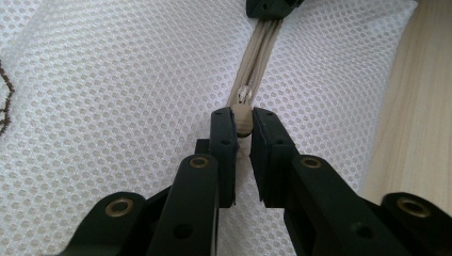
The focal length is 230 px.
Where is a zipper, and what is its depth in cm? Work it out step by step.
Pixel: (256, 56)
Edge pixels: (238, 72), (261, 78)
Apparent size = sqrt((261 - 238)^2 + (78 - 72)^2) = 24 px
Physical size ≈ 1.4 cm
Depth = focal length * physical size / apparent size = 230 * 1.4 / 24 = 13.4 cm
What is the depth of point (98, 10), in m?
0.128
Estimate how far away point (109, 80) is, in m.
0.120
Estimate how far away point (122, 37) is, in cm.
12.6
